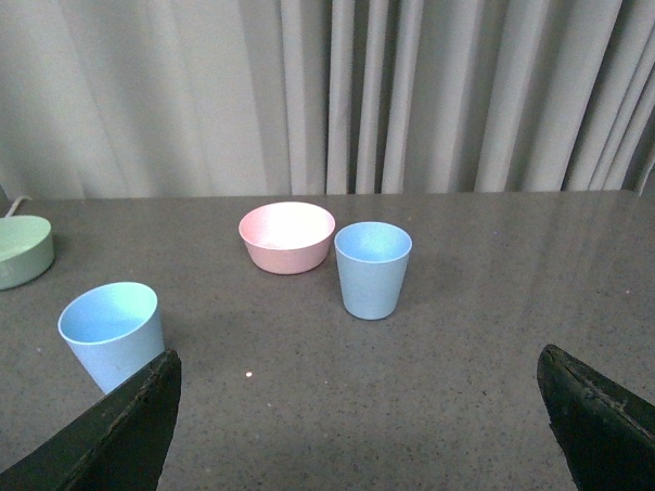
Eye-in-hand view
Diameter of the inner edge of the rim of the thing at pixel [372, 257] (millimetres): 71 millimeters
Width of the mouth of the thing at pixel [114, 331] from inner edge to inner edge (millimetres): 72 millimeters
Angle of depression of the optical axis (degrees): 31 deg
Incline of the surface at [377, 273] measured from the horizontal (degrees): 79 deg
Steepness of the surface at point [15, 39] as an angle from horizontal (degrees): 87 deg
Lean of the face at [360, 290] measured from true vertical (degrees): 9 deg
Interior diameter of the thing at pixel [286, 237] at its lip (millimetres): 115 millimeters
